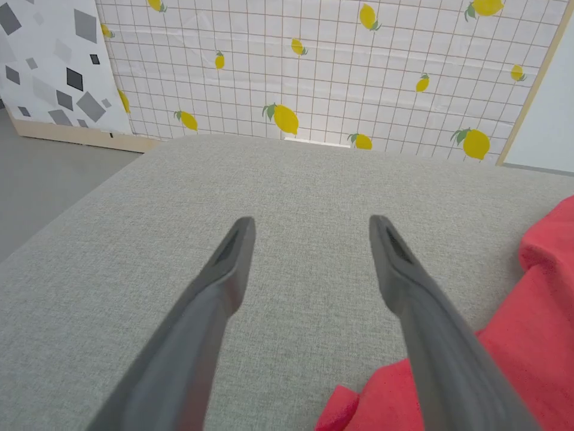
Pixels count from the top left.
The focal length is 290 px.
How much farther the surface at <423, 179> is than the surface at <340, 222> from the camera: 2.8 in.
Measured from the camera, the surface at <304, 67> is 31.6 in away.
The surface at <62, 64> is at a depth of 37.1 in.
